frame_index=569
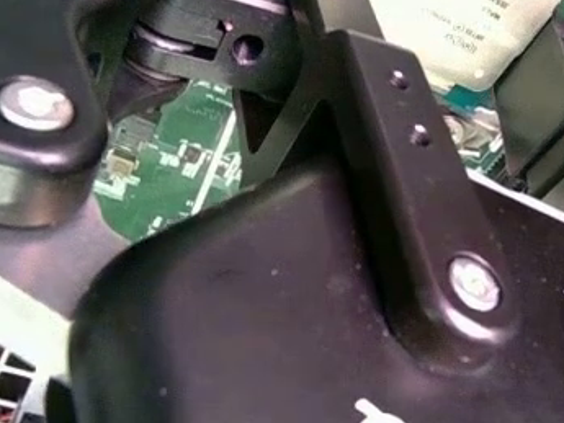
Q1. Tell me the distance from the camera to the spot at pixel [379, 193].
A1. about 6.8 cm

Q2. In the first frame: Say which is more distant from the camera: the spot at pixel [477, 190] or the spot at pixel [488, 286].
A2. the spot at pixel [477, 190]

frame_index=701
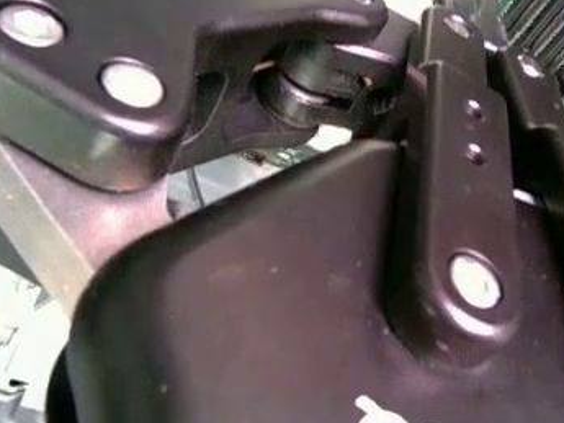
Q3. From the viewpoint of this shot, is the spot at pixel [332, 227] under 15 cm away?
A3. yes

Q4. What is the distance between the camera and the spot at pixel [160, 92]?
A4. about 7.3 cm

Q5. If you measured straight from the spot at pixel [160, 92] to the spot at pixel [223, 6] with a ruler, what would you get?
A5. about 2.3 cm

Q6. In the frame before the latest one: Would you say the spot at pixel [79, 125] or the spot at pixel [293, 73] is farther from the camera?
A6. the spot at pixel [293, 73]

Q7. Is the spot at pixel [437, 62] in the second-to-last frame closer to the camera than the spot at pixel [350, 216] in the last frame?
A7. no

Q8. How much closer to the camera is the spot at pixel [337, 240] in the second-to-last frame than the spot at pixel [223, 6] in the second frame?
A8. 2.2 cm

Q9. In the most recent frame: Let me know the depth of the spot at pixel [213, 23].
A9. about 8.6 cm

